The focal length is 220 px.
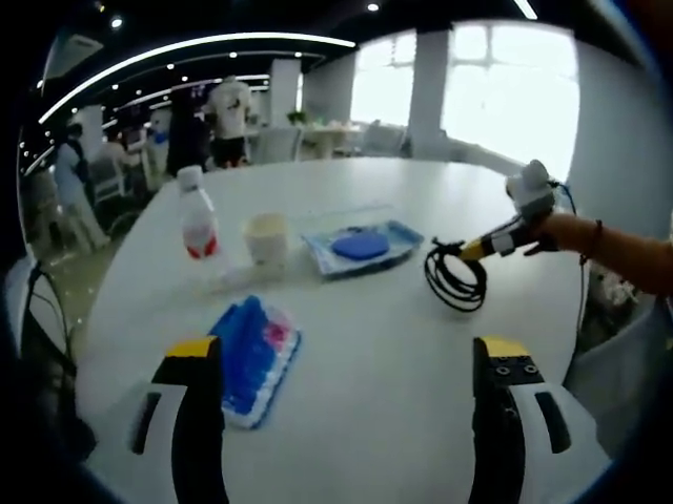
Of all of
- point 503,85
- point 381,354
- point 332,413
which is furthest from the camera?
point 503,85

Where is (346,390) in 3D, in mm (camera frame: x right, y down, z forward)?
(1, 144, 190)

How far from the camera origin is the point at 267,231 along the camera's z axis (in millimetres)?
318

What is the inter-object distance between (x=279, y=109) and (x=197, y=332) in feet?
18.579

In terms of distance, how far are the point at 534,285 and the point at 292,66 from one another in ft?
19.933

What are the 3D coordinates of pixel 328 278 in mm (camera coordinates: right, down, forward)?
(-25, 49, 332)

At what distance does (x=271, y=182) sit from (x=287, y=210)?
0.258 metres

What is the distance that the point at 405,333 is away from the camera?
0.255 meters

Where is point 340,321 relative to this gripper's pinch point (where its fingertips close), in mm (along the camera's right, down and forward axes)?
(-3, 44, 142)

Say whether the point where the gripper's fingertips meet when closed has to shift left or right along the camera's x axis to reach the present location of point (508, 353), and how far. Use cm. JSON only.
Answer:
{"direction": "right", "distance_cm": 7.9}

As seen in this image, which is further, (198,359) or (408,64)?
(408,64)

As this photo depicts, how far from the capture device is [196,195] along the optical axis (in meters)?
0.218

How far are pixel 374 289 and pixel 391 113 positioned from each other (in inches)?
143.22

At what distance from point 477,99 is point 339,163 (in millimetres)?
2197

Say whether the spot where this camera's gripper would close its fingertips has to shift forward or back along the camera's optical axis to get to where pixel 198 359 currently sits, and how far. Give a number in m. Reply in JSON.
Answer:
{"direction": "back", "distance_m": 0.053}

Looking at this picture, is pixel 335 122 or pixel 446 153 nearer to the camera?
pixel 446 153

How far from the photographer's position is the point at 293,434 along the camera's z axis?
0.472 feet

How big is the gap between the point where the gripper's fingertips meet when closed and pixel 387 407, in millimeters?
127

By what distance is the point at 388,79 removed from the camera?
290.2 cm

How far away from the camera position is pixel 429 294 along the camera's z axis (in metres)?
0.315

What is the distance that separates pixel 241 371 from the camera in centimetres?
17.8

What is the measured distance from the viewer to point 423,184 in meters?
0.832

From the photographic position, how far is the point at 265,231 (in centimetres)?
31.7

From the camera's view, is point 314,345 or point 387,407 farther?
point 314,345

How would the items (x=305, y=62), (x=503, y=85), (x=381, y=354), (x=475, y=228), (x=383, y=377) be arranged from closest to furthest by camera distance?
(x=383, y=377)
(x=381, y=354)
(x=475, y=228)
(x=503, y=85)
(x=305, y=62)

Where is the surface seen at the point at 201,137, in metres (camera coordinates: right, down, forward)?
(-1.476, -1.123, 1.740)

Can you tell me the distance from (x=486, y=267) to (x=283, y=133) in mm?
1567
